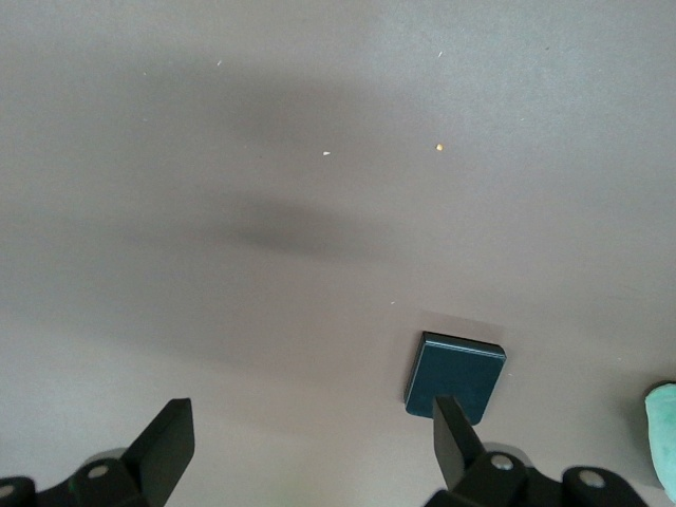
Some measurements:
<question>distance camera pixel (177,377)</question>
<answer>Pixel (177,377) sits 40.6 centimeters from the camera.</answer>
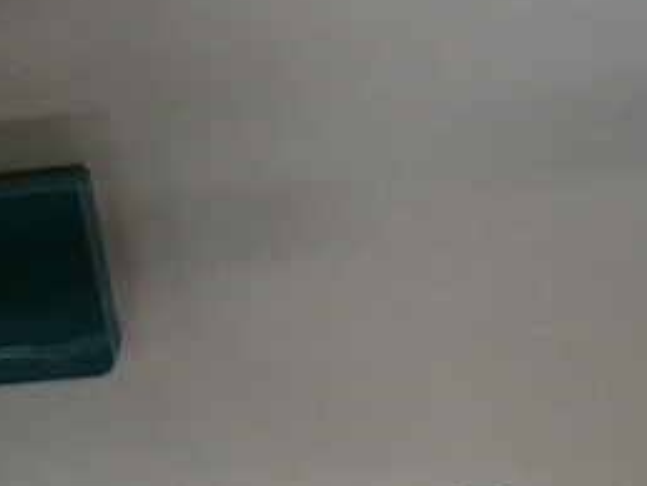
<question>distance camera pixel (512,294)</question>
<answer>Pixel (512,294) sits 38.1 centimeters from the camera.</answer>
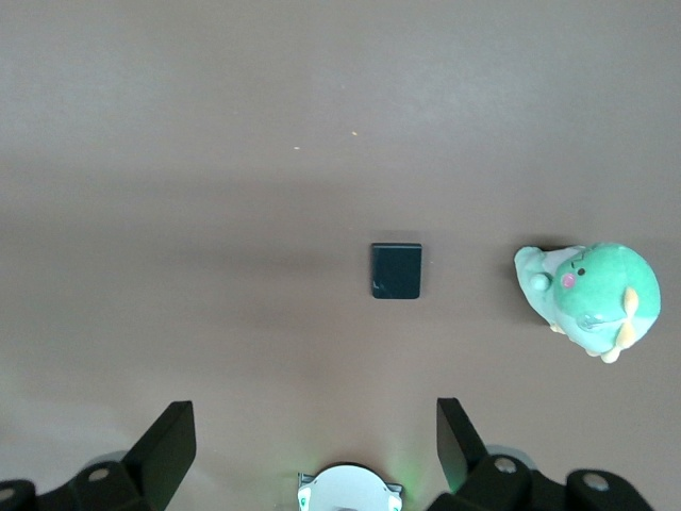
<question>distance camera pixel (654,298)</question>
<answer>Pixel (654,298) sits 42.3 centimeters from the camera.</answer>
